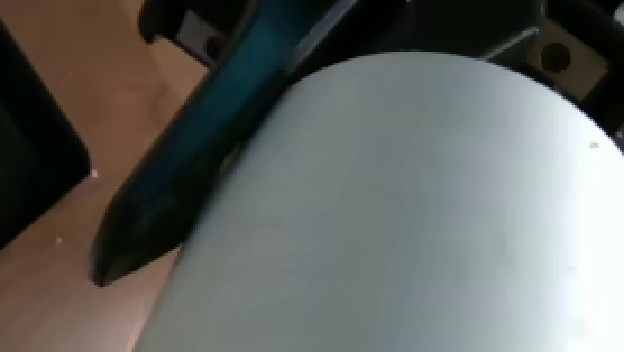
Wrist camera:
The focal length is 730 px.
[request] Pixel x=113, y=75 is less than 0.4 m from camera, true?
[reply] No
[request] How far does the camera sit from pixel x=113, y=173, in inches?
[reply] 30.3 in
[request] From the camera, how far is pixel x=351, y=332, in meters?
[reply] 0.071 m
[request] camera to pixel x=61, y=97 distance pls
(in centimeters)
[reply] 74.6 cm
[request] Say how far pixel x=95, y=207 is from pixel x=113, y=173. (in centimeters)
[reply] 6.4 cm
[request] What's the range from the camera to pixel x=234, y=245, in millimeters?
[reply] 87 mm
